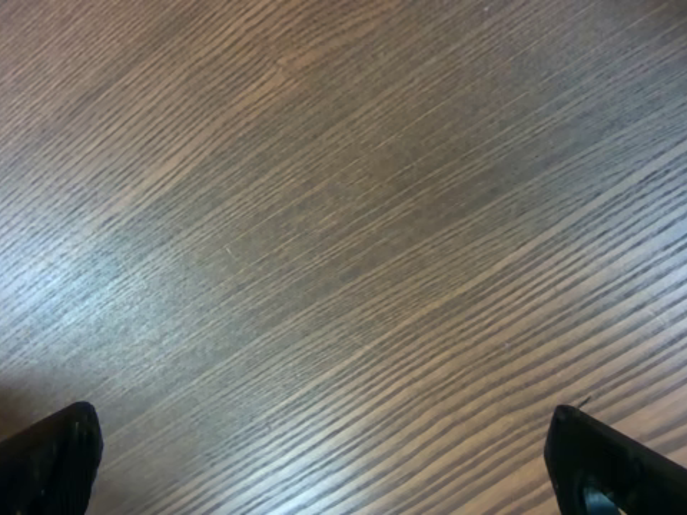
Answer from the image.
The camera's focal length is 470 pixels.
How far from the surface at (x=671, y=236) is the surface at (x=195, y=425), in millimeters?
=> Approximately 251 mm
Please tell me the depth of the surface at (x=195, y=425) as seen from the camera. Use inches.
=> Approximately 9.5 in
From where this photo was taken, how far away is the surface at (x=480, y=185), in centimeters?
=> Approximately 21.5 cm
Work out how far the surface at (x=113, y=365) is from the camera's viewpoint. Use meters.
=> Approximately 0.235 m
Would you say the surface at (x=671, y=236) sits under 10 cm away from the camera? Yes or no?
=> No
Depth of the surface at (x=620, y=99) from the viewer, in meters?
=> Approximately 0.207 m
